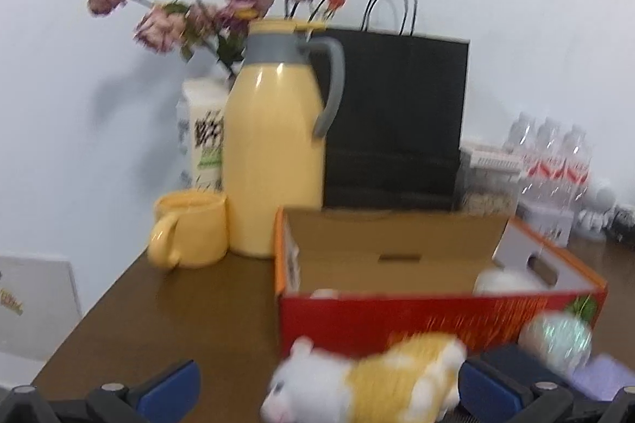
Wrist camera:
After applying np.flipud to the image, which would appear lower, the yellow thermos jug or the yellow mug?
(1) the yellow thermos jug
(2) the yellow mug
1
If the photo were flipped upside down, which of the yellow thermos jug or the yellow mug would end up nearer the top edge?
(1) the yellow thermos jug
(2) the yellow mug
2
